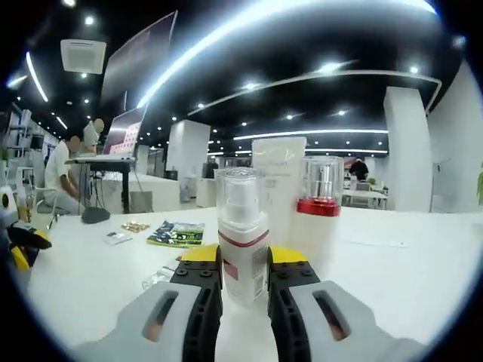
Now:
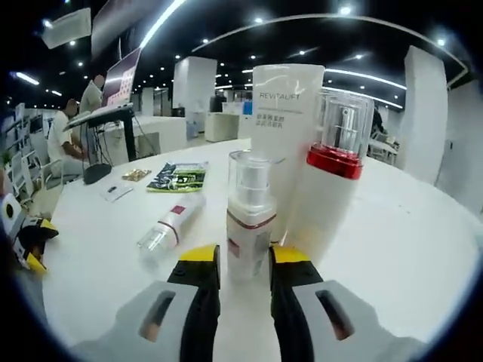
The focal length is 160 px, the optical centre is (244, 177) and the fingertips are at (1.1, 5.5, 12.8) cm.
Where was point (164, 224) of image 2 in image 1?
[167, 268]
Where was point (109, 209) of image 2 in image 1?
[108, 252]
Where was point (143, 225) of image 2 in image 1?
[143, 272]
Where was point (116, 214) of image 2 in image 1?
[115, 258]
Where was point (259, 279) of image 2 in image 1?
[258, 304]
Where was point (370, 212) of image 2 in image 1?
[362, 253]
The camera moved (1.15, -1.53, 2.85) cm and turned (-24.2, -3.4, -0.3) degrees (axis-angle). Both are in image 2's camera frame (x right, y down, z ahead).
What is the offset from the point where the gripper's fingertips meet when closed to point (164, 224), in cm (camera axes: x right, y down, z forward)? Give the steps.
In image 1: (167, 268)
Lens distortion: too large to triangulate
Estimated depth ≈ 15.8 cm
Right of the camera ≈ -9.1 cm
Down from the camera ≈ 5.3 cm
Offset = (right, down, depth) − fingertips = (-9.1, 5.3, 15.8) − (1.1, 5.5, 12.8) = (-10.2, -0.2, 3.0) cm
Is that point where the fingertips would close? no
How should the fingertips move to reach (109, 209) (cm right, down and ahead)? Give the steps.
In image 1: (108, 252)
Lens distortion: too large to triangulate
Estimated depth ≈ 20.0 cm
Right of the camera ≈ -23.8 cm
Down from the camera ≈ 5.7 cm
Offset = (right, down, depth) − fingertips = (-23.8, 5.7, 20.0) − (1.1, 5.5, 12.8) = (-24.9, 0.2, 7.2) cm
Is that point where the fingertips would close? no
